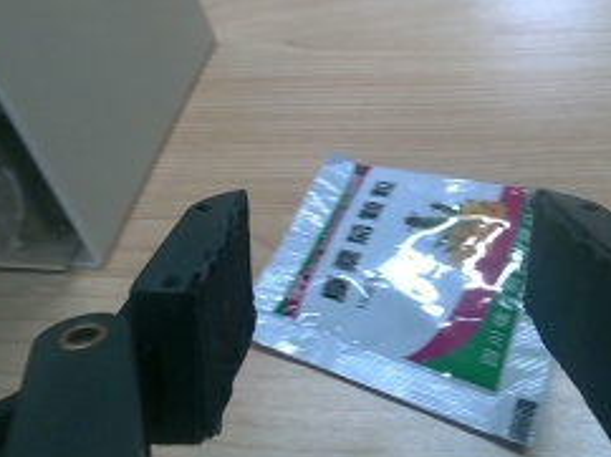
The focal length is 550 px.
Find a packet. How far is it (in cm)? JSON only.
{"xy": [390, 289], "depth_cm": 15.6}
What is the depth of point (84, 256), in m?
0.192
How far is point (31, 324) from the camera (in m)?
0.183
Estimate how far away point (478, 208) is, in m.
0.163
